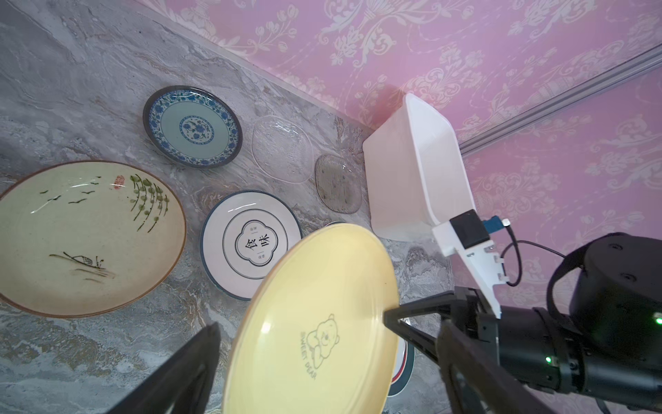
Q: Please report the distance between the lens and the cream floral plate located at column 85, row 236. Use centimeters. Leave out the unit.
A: 29.0
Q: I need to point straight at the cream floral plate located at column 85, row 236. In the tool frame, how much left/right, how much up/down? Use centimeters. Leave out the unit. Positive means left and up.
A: [+30.4, -7.8]
